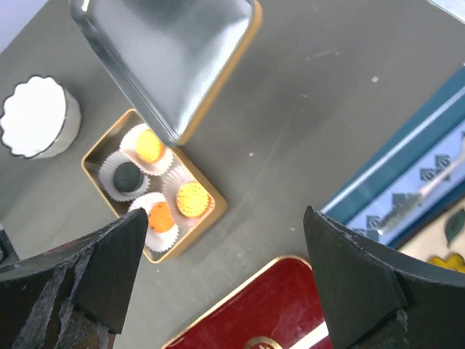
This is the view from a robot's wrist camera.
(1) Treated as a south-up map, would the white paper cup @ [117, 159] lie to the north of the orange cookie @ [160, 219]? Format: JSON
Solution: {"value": "no"}
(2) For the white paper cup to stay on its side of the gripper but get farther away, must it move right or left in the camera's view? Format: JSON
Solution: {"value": "left"}
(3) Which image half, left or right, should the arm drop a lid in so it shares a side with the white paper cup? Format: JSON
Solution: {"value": "left"}
